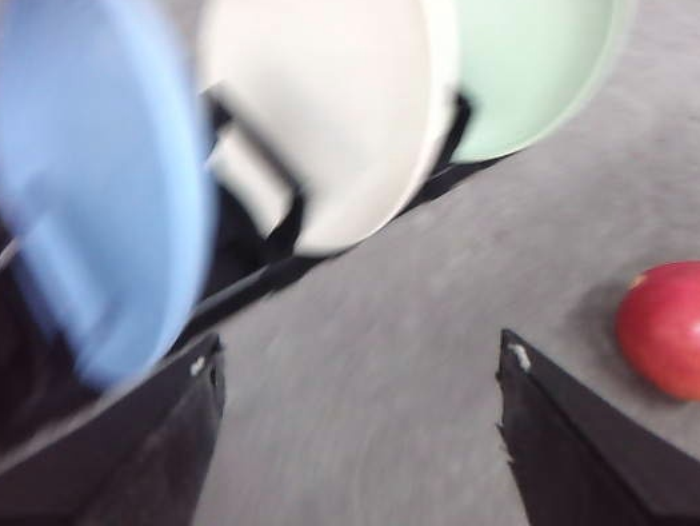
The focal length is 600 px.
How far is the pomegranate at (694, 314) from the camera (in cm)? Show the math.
Real size ≈ 7.7 cm
Endpoints: (694, 262), (694, 399)
Apparent size = 399 - 262 = 137 px
Depth = focal length * real size / apparent size = 600 * 7.7 / 137 = 33.7 cm
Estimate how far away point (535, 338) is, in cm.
38.9
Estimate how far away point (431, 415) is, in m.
0.347
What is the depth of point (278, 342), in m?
0.366
